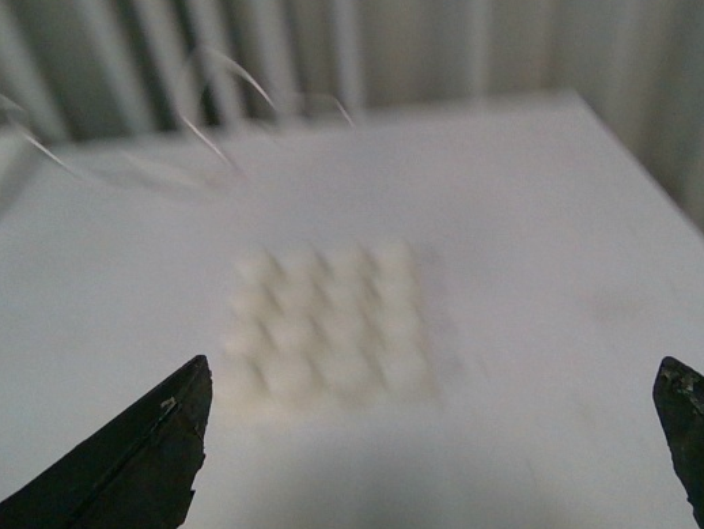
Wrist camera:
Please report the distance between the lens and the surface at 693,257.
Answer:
368 millimetres
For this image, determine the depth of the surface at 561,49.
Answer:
573 millimetres
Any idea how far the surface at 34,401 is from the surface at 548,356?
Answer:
298 millimetres
